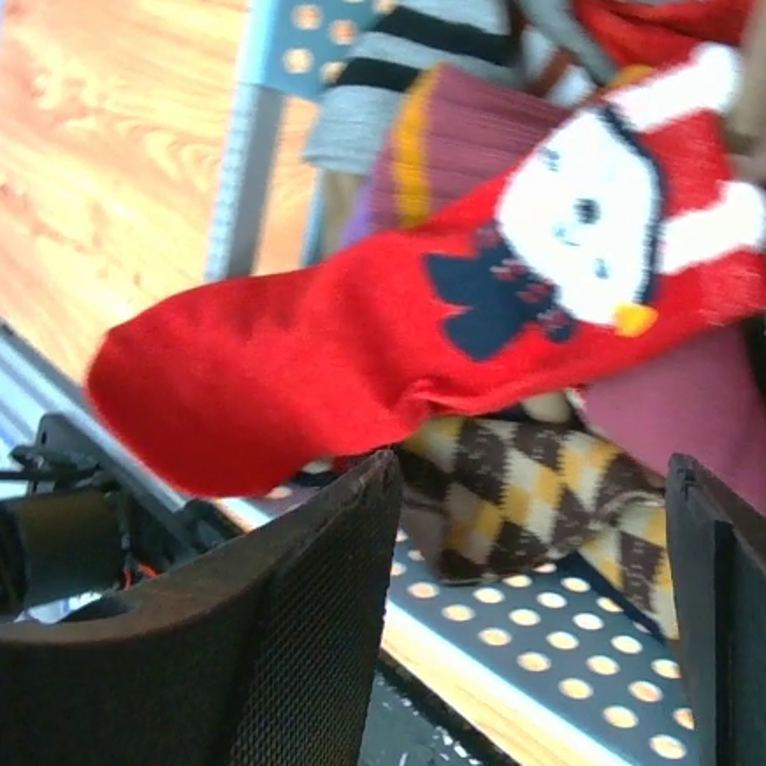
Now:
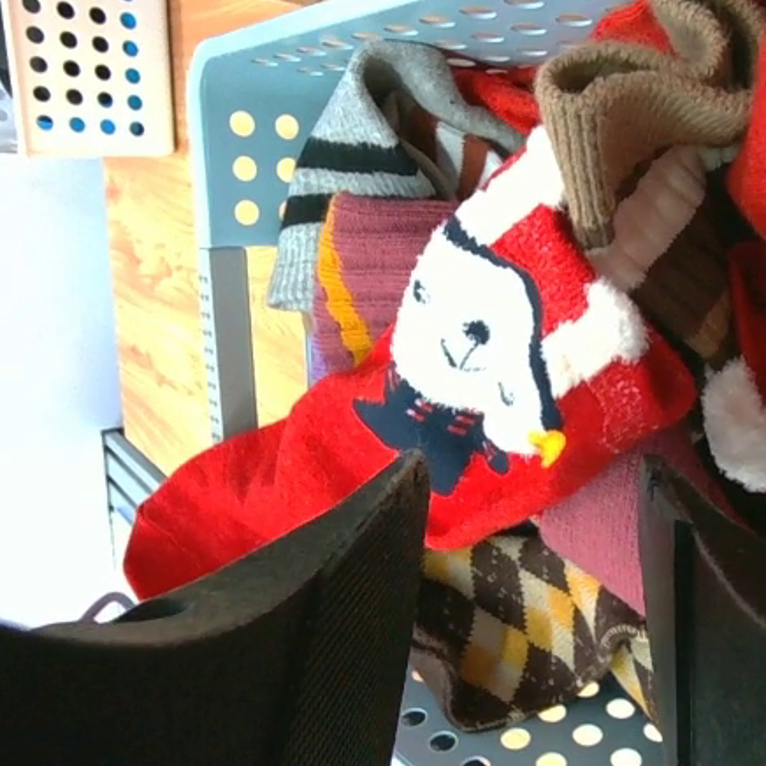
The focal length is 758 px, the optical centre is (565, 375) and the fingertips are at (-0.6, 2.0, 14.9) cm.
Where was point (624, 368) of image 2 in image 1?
[749, 256]
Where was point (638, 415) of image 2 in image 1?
[753, 296]
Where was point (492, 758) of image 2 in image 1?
[471, 606]
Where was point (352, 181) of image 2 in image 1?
[435, 57]
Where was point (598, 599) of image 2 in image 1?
[605, 473]
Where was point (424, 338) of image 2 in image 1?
[540, 204]
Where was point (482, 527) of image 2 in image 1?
[528, 389]
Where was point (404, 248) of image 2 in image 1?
[492, 127]
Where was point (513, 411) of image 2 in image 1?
[605, 284]
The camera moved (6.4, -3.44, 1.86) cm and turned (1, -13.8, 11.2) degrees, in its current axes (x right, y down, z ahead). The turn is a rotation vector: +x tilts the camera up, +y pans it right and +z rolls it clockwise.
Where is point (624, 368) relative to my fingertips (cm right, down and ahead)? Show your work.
In image 1: (749, 256)
Lens distortion: small
Without the rotation = (749, 256) rotated by (-1, 13.8, -11.2) degrees = (927, 204)
Parallax in x = 927 - 624 = 303 px
Pixels from centre = 927 - 565 = 362 px
Depth = (focal length * move right - pixels from centre * move ahead) / parallax = (758 * 6.4 - 362 * 1.86) / 303 = (4851.2 - 673.32) / 303 = 4177.88 / 303 = 13.8 cm
Right of the camera = (x - centre x) * depth / focal length = (624 - 565) * 13.8 / 758 = 1.1 cm
Down from the camera = (y - centre y) * depth / focal length = (368 - 375) * 13.8 / 758 = -0.1 cm
Offset = (right, down, depth) - fingertips = (1.1, -0.1, 13.8) - (-0.6, 2.0, 14.9) = (1.7, -2.1, -1.1) cm
Between the fingers? no
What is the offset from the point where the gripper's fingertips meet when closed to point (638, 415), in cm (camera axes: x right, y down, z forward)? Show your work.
In image 1: (753, 296)
Lens distortion: small
Without the rotation = (753, 296) rotated by (-1, 13.8, -11.2) degrees = (941, 246)
Parallax in x = 941 - 638 = 303 px
Pixels from centre = 941 - 565 = 376 px
Depth = (focal length * move right - pixels from centre * move ahead) / parallax = (758 * 6.4 - 376 * 1.86) / 303 = (4851.2 - 699.36) / 303 = 4151.84 / 303 = 13.7 cm
Right of the camera = (x - centre x) * depth / focal length = (638 - 565) * 13.7 / 758 = 1.3 cm
Down from the camera = (y - centre y) * depth / focal length = (415 - 375) * 13.7 / 758 = 0.7 cm
Offset = (right, down, depth) - fingertips = (1.3, 0.7, 13.7) - (-0.6, 2.0, 14.9) = (1.9, -1.3, -1.2) cm
Between the fingers? maybe
